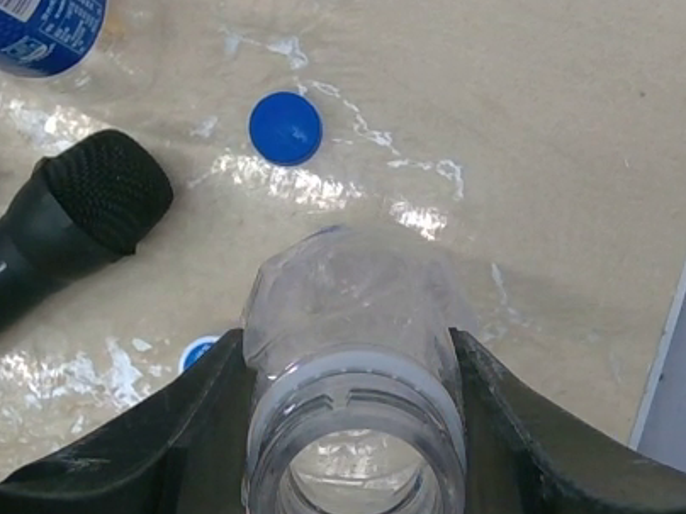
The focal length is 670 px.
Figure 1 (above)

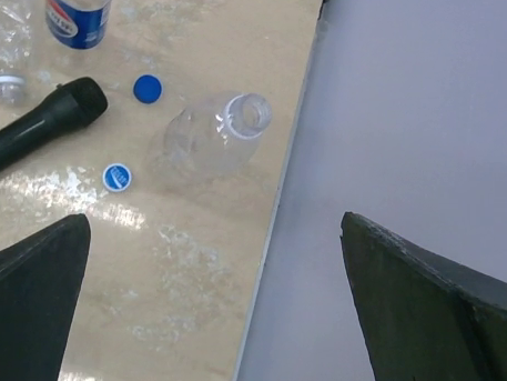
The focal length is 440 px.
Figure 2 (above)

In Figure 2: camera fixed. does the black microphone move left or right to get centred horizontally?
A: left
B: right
B
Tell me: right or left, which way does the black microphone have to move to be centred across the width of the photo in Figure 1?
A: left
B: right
B
